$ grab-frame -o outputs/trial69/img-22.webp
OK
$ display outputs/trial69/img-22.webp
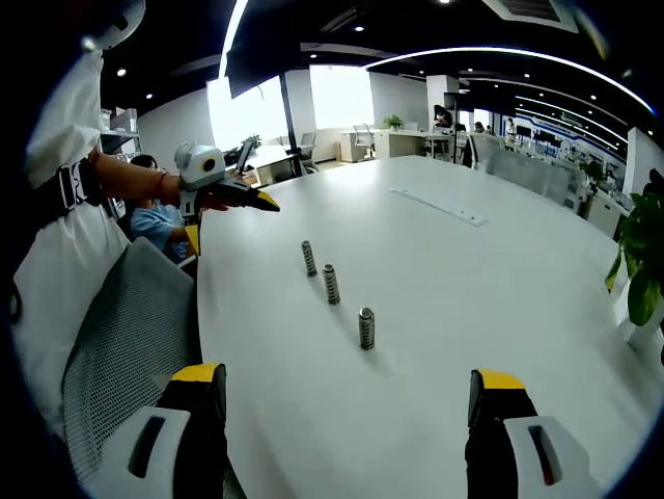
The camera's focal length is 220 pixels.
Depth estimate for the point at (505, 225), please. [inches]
16.6 inches
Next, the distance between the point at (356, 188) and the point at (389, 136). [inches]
136.9 inches
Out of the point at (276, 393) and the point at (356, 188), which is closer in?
the point at (276, 393)
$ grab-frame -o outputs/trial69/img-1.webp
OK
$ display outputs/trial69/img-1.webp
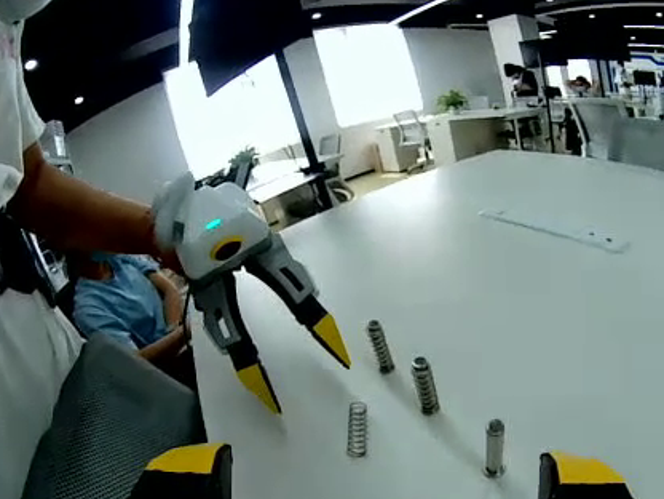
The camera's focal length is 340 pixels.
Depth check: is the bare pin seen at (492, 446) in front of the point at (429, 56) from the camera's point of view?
yes
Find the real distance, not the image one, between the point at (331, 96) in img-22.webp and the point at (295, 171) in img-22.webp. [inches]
163.9 inches
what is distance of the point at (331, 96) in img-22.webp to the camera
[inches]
148.2 inches
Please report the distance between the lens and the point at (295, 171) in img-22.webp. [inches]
41.7 inches
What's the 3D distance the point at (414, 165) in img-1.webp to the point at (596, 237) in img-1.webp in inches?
178.1 inches
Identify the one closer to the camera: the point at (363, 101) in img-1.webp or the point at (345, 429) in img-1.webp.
the point at (345, 429) in img-1.webp
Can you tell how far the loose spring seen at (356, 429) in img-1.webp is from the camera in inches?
10.3 inches
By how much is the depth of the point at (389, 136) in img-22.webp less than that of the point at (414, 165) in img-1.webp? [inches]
53.2 inches
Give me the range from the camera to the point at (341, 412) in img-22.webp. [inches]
7.0 inches
